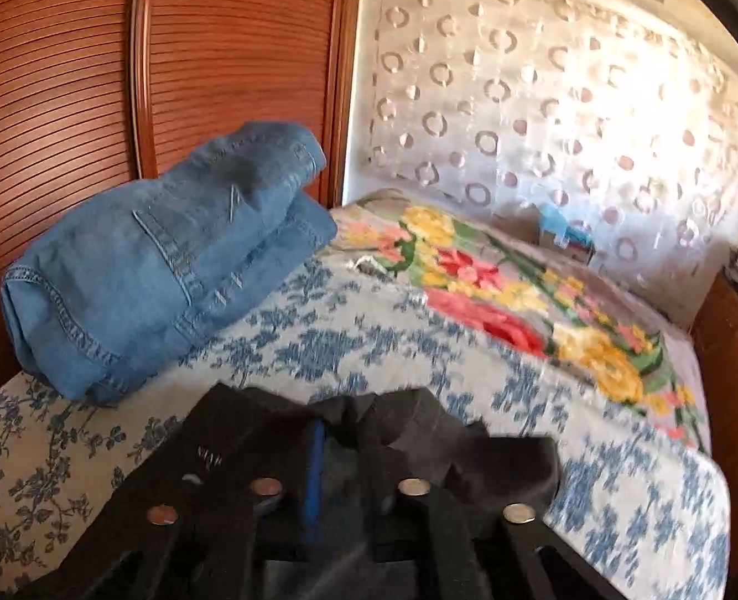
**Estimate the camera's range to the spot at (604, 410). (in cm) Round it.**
about 22 centimeters

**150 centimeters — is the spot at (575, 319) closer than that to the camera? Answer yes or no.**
yes

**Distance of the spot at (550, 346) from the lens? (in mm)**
about 721 millimeters

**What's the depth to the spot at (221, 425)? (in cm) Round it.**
about 16 centimeters

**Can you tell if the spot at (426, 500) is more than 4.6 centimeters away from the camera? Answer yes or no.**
yes

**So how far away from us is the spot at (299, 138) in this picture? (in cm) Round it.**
about 22 centimeters

